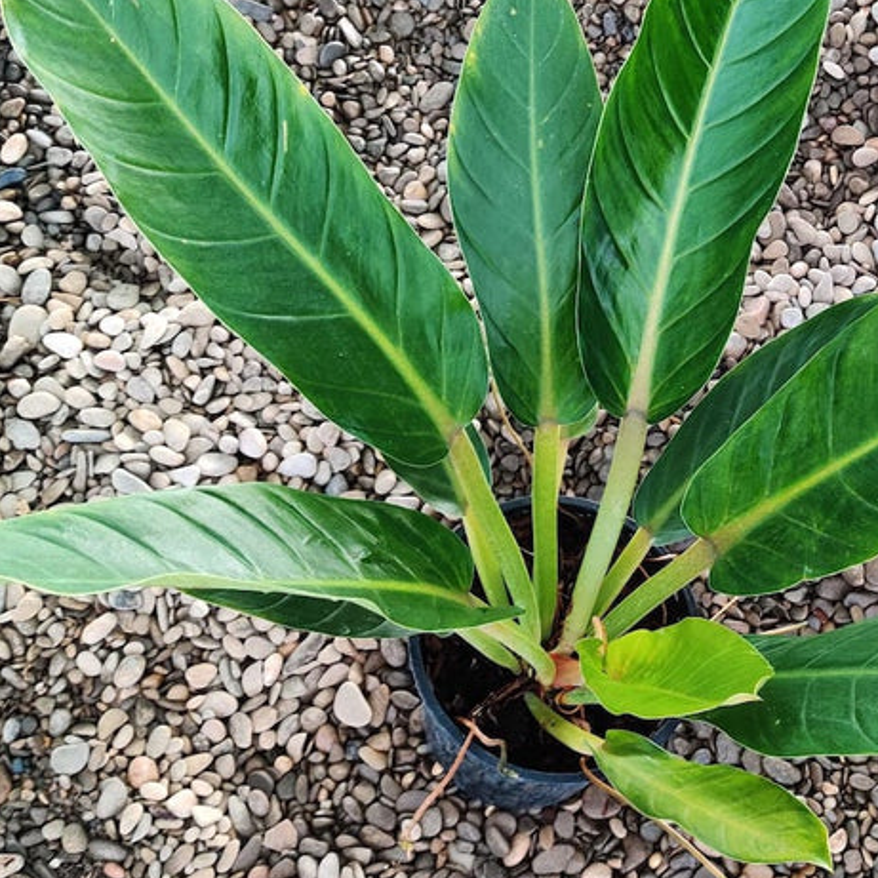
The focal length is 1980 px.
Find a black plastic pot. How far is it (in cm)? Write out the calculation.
Pixel: (480, 757)
Opposite edges: (469, 795), (629, 520)
Size in pixels = sqrt((629 - 469)^2 + (795 - 520)^2) = 318 px
Physical size: about 17.0 cm
Depth = focal length * physical size / size in pixels = 1980 * 17.0 / 318 = 105.8 cm
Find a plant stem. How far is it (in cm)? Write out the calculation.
Pixel: (606, 524)
Opposite edges: (570, 646), (640, 412)
Size in pixels = sqrt((640 - 570)^2 + (646 - 412)^2) = 244 px
Physical size: about 12.2 cm
Depth = focal length * physical size / size in pixels = 1980 * 12.2 / 244 = 99.0 cm
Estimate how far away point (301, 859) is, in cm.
113.6
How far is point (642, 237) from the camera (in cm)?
90.1
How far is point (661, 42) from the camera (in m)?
0.864
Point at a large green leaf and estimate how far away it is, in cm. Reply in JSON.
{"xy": [229, 168], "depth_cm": 82.3}
